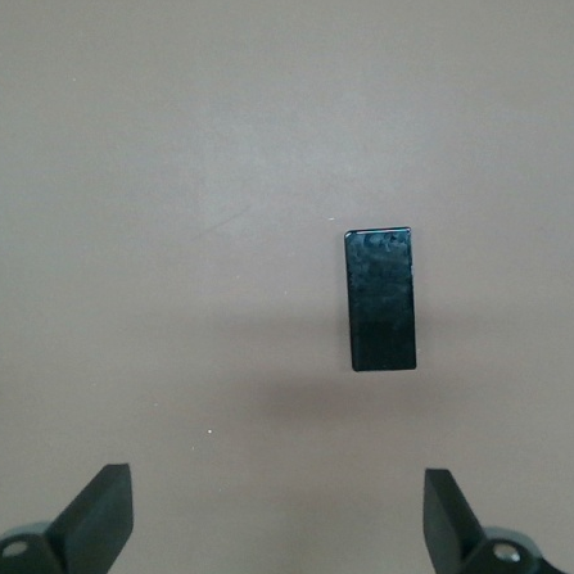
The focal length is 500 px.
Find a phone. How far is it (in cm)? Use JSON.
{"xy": [379, 252], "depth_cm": 53.6}
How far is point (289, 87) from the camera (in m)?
0.523
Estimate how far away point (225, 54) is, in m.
0.519
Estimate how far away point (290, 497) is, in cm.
58.4
